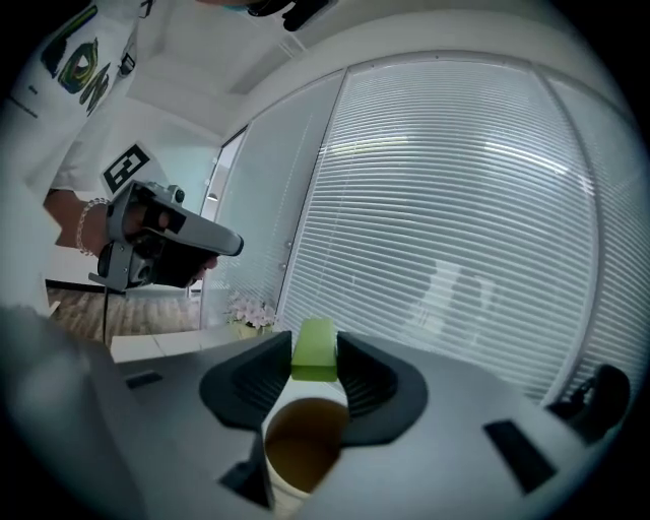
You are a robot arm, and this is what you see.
In terms of distance to the camera, which is greater: the spot at (x=373, y=225) or the spot at (x=409, y=284)?
The spot at (x=373, y=225) is more distant.
Find out if the spot at (x=441, y=205) is farther than 22 centimetres from the camera
yes
Compute the depth of the spot at (x=438, y=250) in camera coordinates.
36.1 centimetres.
Looking at this photo, what's the depth of the spot at (x=285, y=200)?
Depth: 73.5 centimetres.
Estimate the distance from the camera to the spot at (x=334, y=385).
Roughly 46.2 centimetres.
Tell me the distance between the camera and the spot at (x=441, y=235).
About 35.8 centimetres from the camera.
How far is the spot at (x=438, y=250) to the spot at (x=409, y=284)?
About 12.6 centimetres.
